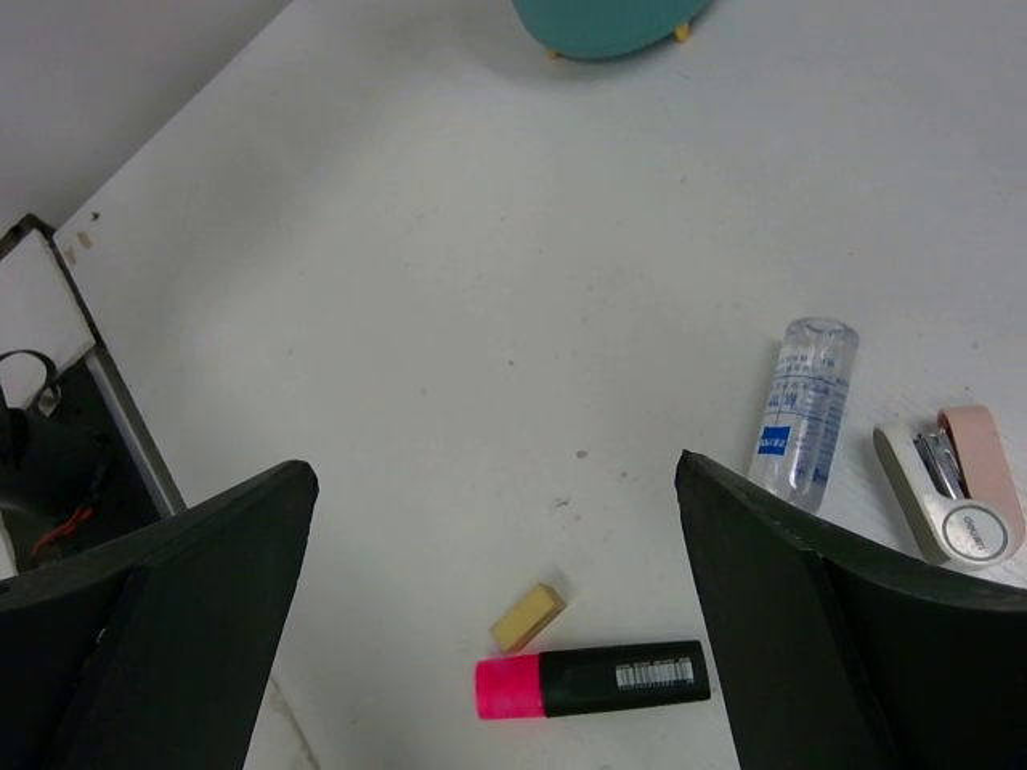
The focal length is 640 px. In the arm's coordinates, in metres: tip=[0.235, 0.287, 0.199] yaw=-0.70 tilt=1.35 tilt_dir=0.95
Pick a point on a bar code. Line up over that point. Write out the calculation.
Bar code: at (661, 672)
Spot straight below the gripper: (634, 586)
Gap right in the image ≈ 0.011 m
Gap up in the image ≈ -0.038 m
Image right, in the arm's axes = (cos(yaw), sin(yaw)) = (cos(-0.70), sin(-0.70)) = (0.765, -0.644)
Image up, in the arm's axes = (-sin(yaw), cos(yaw)) = (0.644, 0.765)
Move = gap right × image right + gap up × image up = 0.011 × (0.765, -0.644) + (-0.038) × (0.644, 0.765) = (-0.016, -0.036) m
Target = tip + move = (0.235, 0.287) + (-0.016, -0.036) = (0.219, 0.251) m
Length of the move = √((-0.016)² + (-0.036)²) = 0.039 m
Already lined up (within 0.02 m)? 0.039 ≥ 0.02, so no
